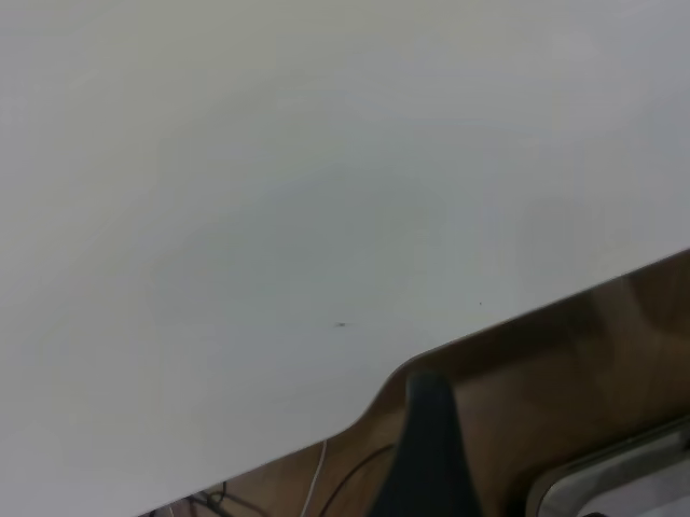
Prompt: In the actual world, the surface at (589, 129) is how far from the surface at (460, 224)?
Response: about 100mm

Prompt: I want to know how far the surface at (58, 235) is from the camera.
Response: about 412mm

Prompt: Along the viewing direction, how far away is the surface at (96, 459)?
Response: about 371mm

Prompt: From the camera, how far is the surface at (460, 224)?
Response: about 405mm

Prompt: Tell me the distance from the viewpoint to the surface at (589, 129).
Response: about 413mm

